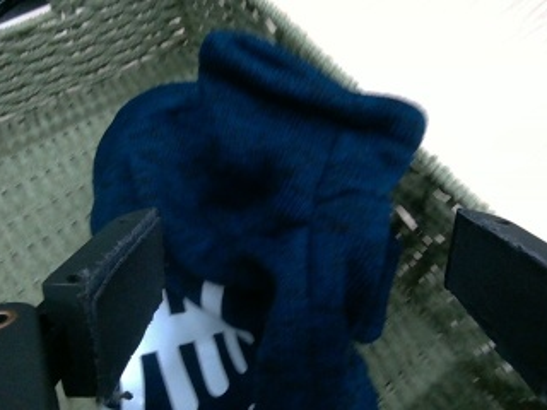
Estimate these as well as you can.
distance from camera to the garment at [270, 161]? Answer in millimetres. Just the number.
134
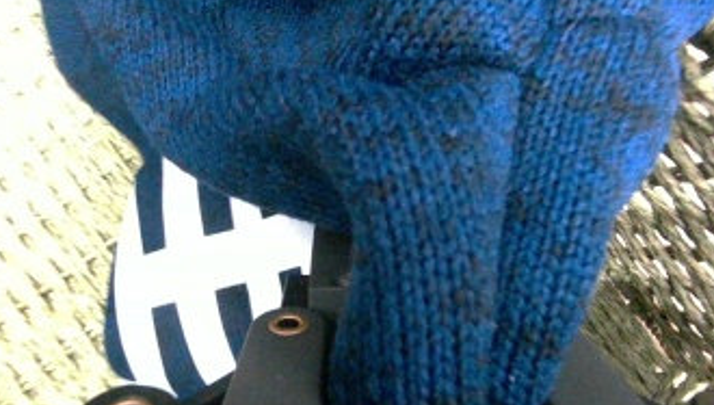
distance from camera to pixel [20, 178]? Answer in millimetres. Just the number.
186
